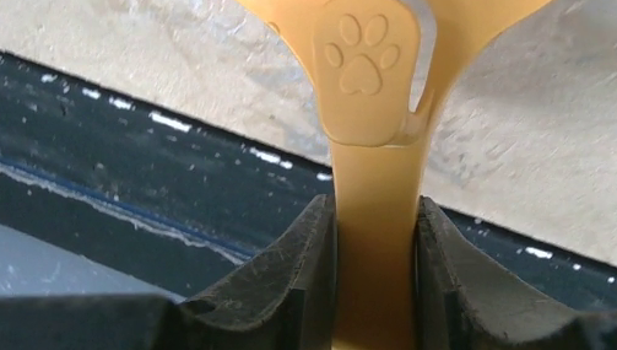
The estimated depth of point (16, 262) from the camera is 33.6 cm.
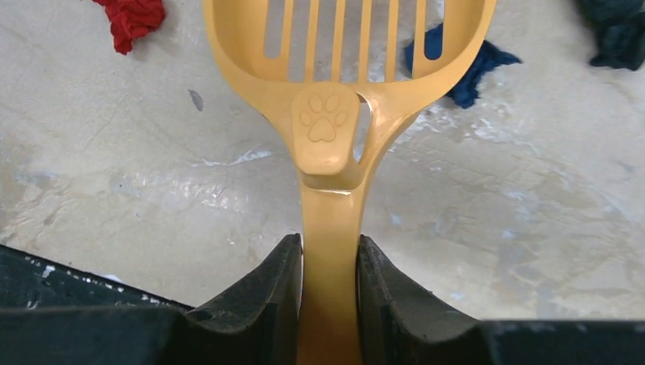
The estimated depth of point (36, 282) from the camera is 27.7 cm.
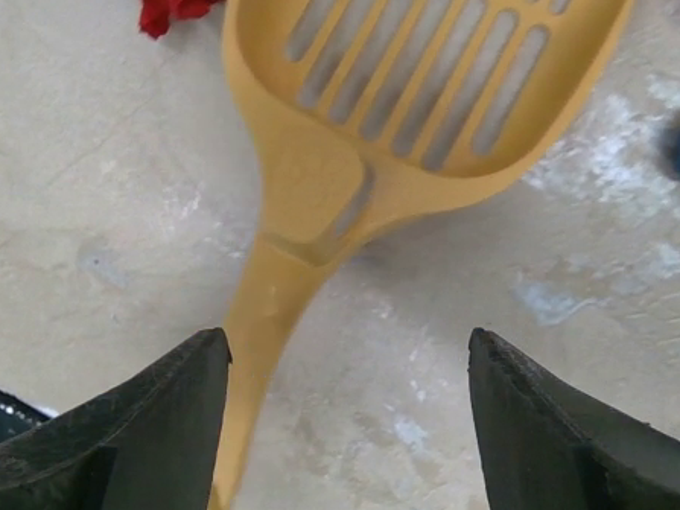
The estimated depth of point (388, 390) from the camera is 24.2 cm.
